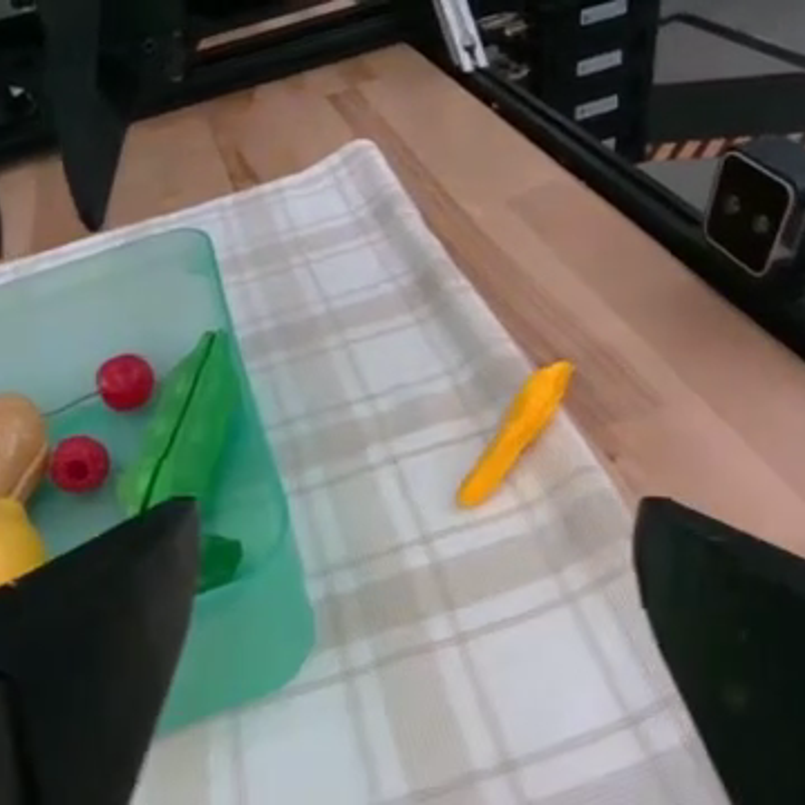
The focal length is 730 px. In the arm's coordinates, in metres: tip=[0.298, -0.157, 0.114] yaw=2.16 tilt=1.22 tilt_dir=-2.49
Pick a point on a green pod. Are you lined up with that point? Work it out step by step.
Green pod: pixel (177, 437)
Spot straight below the gripper: below the picture
Gap right in the picture ~ -0.090 m
Gap up in the picture ~ 0.123 m
Picture right, in the arm's axes = (cos(yaw), sin(yaw)) = (cos(2.16), sin(2.16)) = (-0.556, 0.831)
Picture up, in the arm's axes = (-sin(yaw), cos(yaw)) = (-0.831, -0.556)
Move = gap right * picture right + gap up * picture up = -0.090 * (-0.556, 0.831) + 0.123 * (-0.831, -0.556) = (-0.052, -0.143) m
Target = tip + move = (0.298, -0.157) + (-0.052, -0.143) = (0.246, -0.300) m
Distance to move = sqrt((-0.052)**2 + (-0.143)**2) = 0.152 m
Lined up (within 0.02 m)? 0.152 >= 0.02, so no
